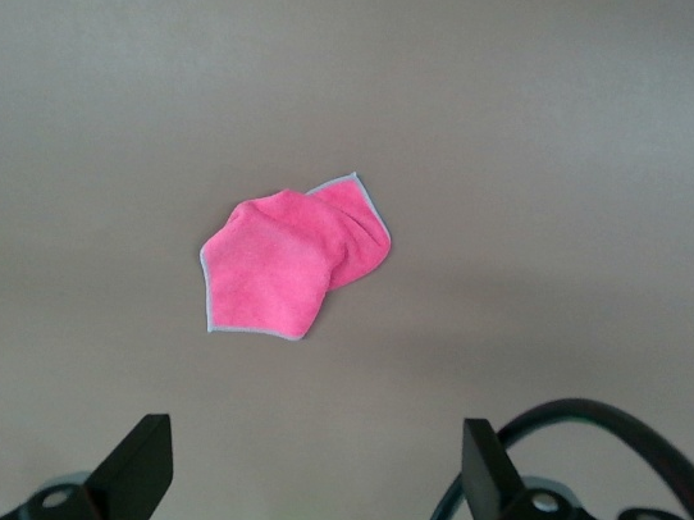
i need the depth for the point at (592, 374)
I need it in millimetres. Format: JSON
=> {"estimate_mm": 610}
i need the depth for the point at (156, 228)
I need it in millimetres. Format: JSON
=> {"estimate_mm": 566}
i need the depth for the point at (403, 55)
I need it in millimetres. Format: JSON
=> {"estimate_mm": 524}
